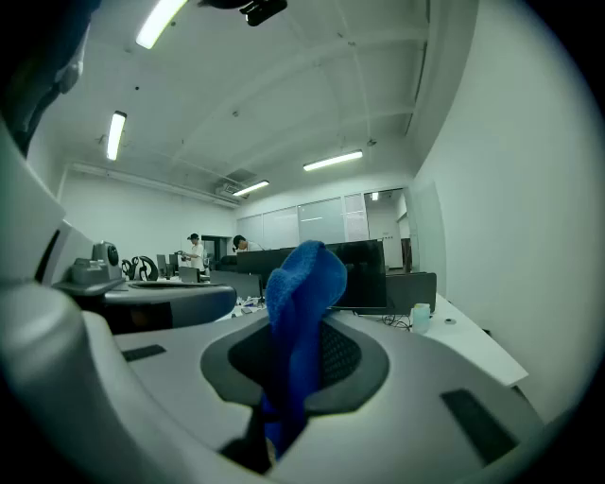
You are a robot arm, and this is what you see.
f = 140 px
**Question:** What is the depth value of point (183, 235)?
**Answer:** Seen from the camera, point (183, 235) lies at a depth of 3270 mm.

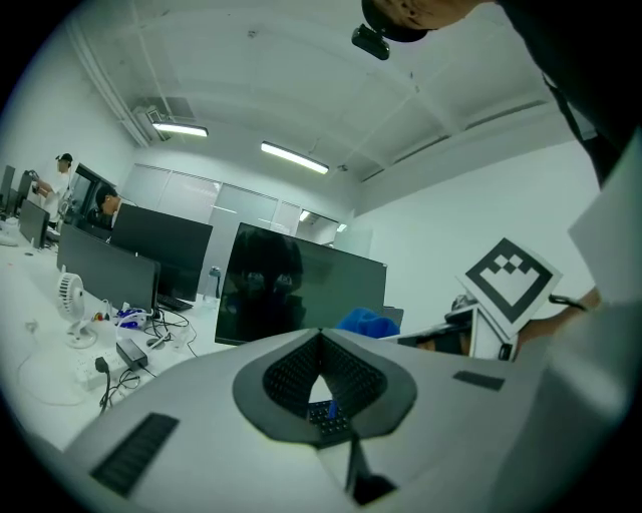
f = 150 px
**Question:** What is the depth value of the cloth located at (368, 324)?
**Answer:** Seen from the camera, the cloth located at (368, 324) lies at a depth of 158 mm.

